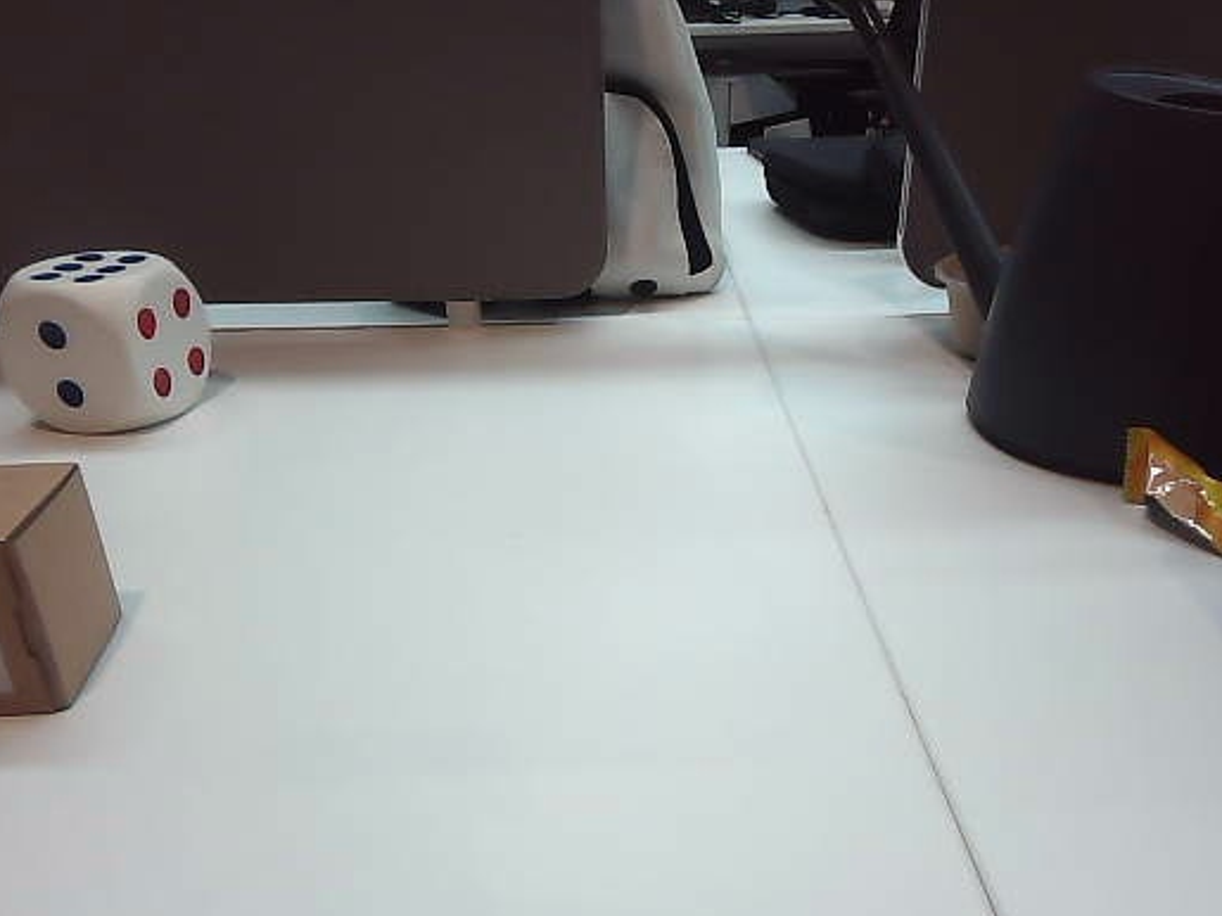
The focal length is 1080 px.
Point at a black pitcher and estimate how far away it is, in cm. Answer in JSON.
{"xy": [1142, 271], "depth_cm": 48.7}
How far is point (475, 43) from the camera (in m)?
0.658
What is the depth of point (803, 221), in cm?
101.9
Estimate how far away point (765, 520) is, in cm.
49.6
